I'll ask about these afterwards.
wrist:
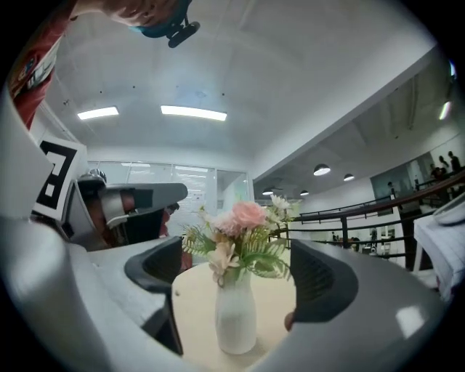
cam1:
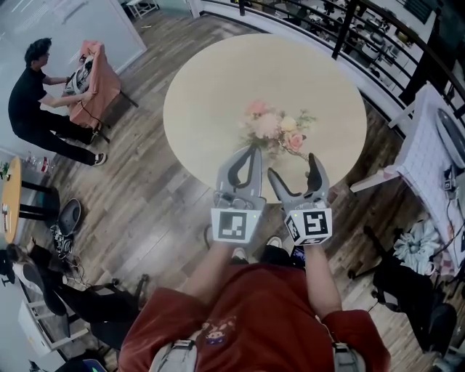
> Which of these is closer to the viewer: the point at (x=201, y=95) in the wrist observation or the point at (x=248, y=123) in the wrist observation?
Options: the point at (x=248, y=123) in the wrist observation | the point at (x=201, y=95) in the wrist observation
the point at (x=201, y=95) in the wrist observation
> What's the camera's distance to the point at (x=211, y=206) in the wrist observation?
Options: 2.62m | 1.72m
2.62m
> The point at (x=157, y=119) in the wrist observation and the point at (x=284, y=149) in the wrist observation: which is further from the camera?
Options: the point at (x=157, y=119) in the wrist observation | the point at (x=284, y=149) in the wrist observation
the point at (x=157, y=119) in the wrist observation
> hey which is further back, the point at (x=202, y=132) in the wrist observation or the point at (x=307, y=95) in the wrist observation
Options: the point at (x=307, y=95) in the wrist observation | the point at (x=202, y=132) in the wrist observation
the point at (x=202, y=132) in the wrist observation
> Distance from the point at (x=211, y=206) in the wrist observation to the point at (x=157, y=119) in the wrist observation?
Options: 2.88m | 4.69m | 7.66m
2.88m
